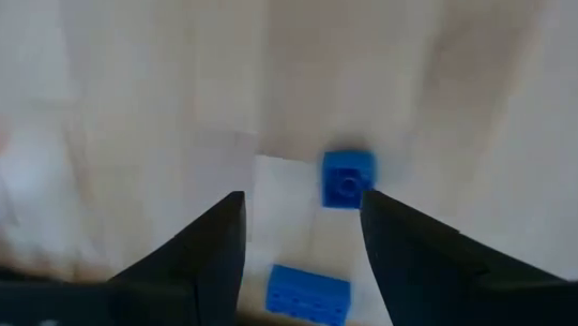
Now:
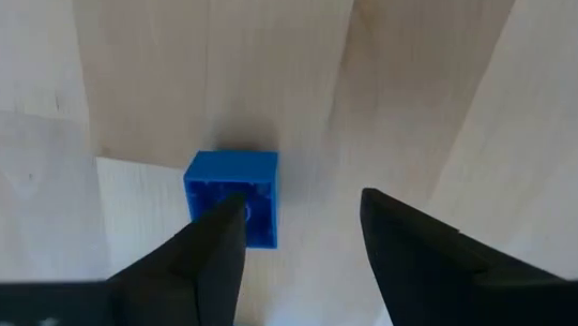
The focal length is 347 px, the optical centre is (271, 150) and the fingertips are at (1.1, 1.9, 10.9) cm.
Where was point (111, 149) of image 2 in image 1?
[267, 150]
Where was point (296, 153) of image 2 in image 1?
[385, 151]
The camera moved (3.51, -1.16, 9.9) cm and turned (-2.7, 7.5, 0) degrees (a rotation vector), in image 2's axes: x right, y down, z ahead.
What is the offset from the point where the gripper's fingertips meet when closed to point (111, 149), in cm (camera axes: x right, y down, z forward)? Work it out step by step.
In image 1: (267, 150)
Lens distortion: small
With the camera's turn undone = (267, 150) rotated by (2.7, -7.5, 0) degrees = (221, 134)
Shift in x = 221 − 111 = 110 px
Pixels from centre = 221 − 271 = -50 px
Depth = (focal length × move right − pixels from centre × move ahead) / shift = (347 × 3.51 − (-50) × 9.9) / 110 = (1217.97 − (-495)) / 110 = 1712.97 / 110 = 15.6 cm
Right of the camera = (x − centre x) × depth / focal length = (111 − 271) × 15.6 / 347 = -7.2 cm
Down from the camera = (y − centre y) × depth / focal length = (149 − 150) × 15.6 / 347 = 0.0 cm
From the fingertips = (right, down, depth) − fingertips = (-7.2, 0.0, 15.6) − (1.1, 1.9, 10.9) = (-8.3, -1.9, 4.7) cm
If I closed now, would that point be between the fingertips? no
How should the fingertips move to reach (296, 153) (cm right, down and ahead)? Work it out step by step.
In image 1: (385, 151)
Lens distortion: small
With the camera's turn undone = (385, 151) rotated by (2.7, -7.5, 0) degrees = (337, 135)
Shift in x = 337 − 296 = 41 px
Pixels from centre = 337 − 271 = 66 px
Depth = (focal length × move right − pixels from centre × move ahead) / shift = (347 × 3.51 − 66 × 9.9) / 41 = (1217.97 − 653.4) / 41 = 564.57 / 41 = 13.8 cm
Right of the camera = (x − centre x) × depth / focal length = (296 − 271) × 13.8 / 347 = 1.0 cm
Down from the camera = (y − centre y) × depth / focal length = (153 − 150) × 13.8 / 347 = 0.1 cm
From the fingertips = (right, down, depth) − fingertips = (1.0, 0.1, 13.8) − (1.1, 1.9, 10.9) = (-0.1, -1.8, 2.9) cm
If I closed now, would that point be between the fingertips? no
